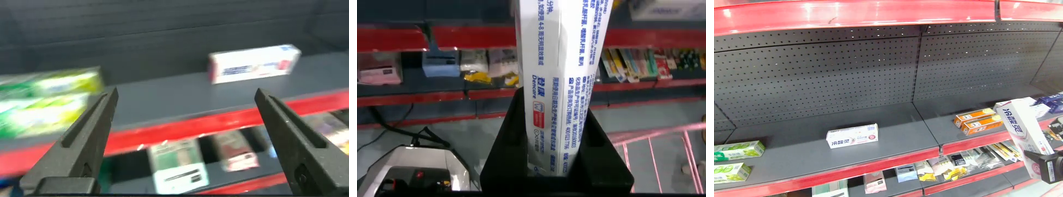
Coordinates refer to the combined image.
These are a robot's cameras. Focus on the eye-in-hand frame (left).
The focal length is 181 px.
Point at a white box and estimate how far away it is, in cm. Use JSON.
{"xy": [254, 62], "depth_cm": 39.4}
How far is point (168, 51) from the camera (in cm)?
54.5
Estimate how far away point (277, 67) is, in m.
0.409
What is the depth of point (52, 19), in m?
0.475
